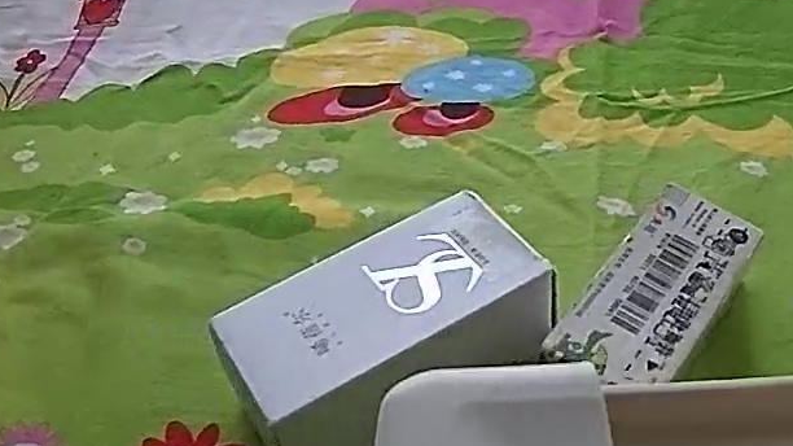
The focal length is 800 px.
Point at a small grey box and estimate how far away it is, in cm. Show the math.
Location: (443, 289)
Endpoints: (250, 413), (531, 246)
Size in the image = sqrt((531 - 250)^2 + (413 - 246)^2) = 327 px
Real size ≈ 8.3 cm
Distance = focal length * real size / size in the image = 800 * 8.3 / 327 = 20.3 cm
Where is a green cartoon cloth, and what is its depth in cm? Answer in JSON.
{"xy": [119, 96], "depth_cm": 35.0}
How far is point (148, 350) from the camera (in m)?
0.236
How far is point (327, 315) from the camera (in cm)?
19.7
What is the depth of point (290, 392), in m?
0.180
